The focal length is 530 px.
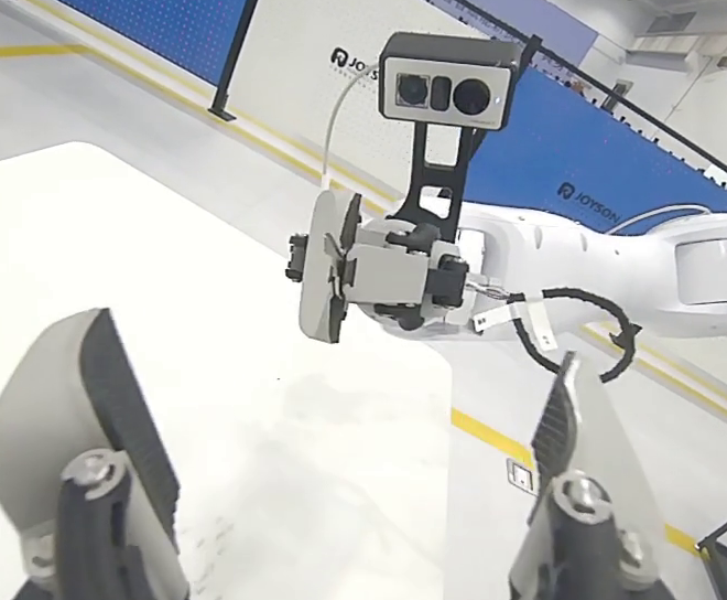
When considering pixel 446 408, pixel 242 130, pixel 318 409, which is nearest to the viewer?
pixel 318 409

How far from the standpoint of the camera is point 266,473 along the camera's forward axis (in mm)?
428

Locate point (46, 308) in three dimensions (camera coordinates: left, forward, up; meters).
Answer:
(0.274, 0.447, -0.006)

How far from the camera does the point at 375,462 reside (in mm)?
509

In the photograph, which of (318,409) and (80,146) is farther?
(80,146)

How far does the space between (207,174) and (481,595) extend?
2.112 metres

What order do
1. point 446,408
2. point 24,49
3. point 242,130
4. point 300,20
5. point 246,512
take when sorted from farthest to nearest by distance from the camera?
point 242,130, point 300,20, point 24,49, point 446,408, point 246,512

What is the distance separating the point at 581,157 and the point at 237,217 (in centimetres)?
194.2

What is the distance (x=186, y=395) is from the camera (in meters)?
0.452

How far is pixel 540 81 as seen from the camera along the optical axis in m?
2.915

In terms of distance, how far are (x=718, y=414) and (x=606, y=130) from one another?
2048mm

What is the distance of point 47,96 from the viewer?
2.355 metres

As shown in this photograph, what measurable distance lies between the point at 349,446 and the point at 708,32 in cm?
799.0

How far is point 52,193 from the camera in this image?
58.0 centimetres

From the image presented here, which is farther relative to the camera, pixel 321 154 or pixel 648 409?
pixel 321 154

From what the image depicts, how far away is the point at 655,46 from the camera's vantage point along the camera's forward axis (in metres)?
6.813

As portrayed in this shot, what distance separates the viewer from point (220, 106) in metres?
3.230

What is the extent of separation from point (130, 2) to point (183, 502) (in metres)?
3.447

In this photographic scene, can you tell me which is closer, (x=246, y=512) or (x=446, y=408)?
(x=246, y=512)

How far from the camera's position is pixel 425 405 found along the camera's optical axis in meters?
0.642

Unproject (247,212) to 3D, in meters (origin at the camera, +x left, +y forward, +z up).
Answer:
(0.529, 2.443, 0.397)

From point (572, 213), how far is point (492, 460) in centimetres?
186.4

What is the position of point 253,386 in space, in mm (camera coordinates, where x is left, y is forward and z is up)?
(106, 505, -84)
